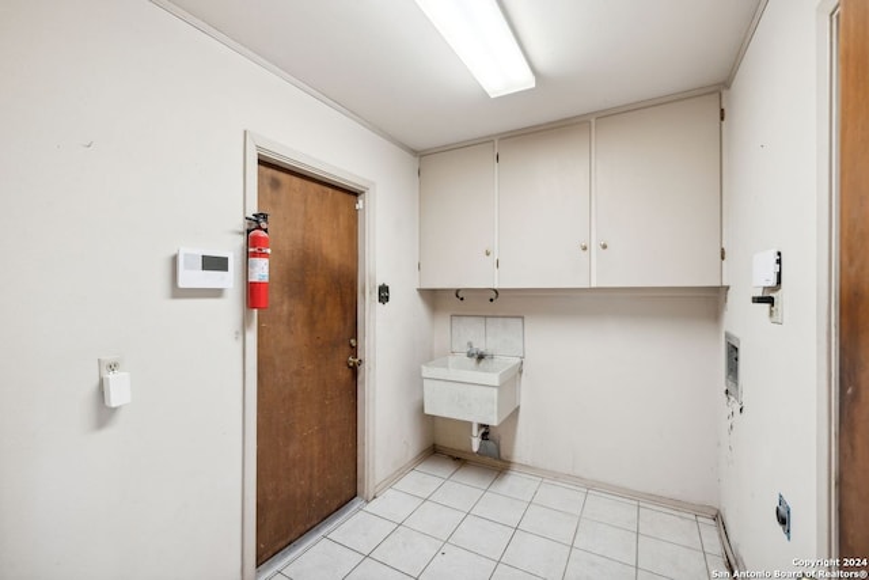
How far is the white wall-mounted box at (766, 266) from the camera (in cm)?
120.6
